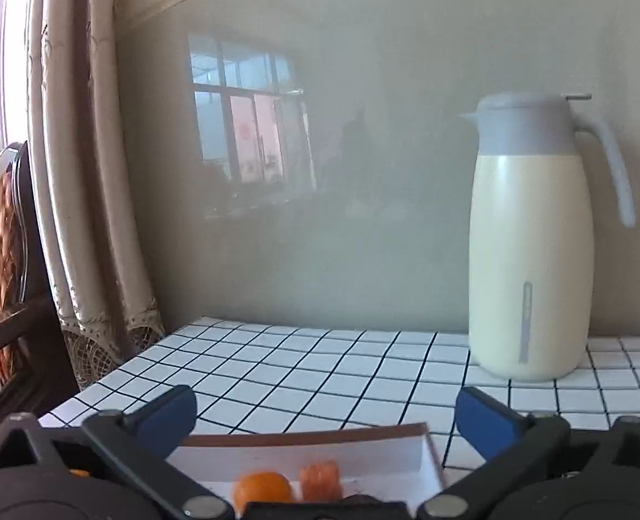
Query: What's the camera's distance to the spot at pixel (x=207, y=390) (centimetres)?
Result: 42.4
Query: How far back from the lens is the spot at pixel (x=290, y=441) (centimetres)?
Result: 26.5
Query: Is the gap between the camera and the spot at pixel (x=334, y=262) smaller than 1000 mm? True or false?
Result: true
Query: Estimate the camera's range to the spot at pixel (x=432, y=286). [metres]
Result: 0.498
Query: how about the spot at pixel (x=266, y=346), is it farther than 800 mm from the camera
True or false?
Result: false
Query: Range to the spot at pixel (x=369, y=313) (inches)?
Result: 21.4
